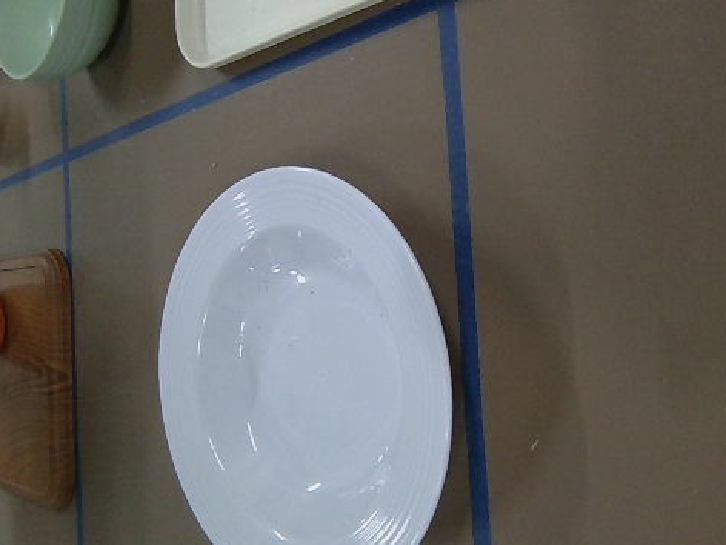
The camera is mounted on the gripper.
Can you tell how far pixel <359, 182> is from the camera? 376 mm
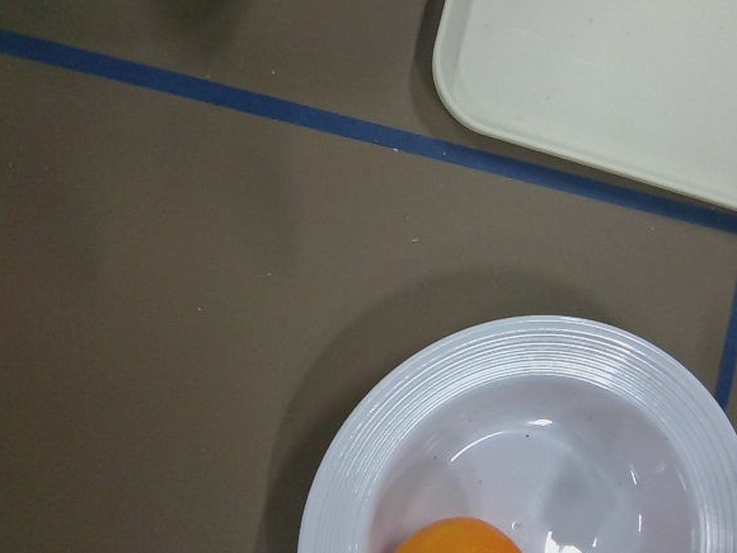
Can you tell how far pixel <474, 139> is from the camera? 297 mm
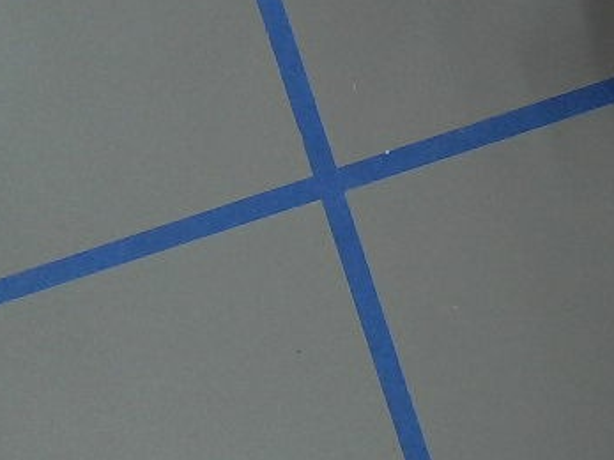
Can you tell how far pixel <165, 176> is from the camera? 349 mm
